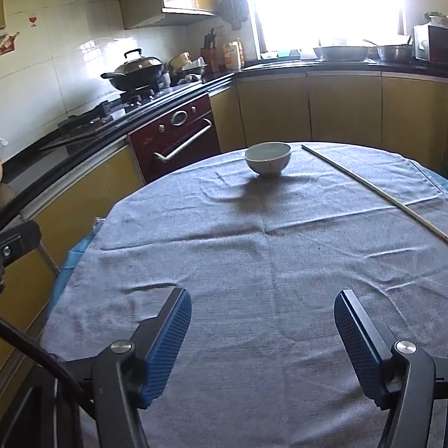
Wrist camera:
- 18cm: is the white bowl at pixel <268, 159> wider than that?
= No.
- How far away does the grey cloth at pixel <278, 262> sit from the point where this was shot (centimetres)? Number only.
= 41.2
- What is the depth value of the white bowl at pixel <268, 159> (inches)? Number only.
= 25.7
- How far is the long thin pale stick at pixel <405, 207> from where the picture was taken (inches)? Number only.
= 18.3
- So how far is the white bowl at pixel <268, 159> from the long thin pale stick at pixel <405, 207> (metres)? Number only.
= 0.339
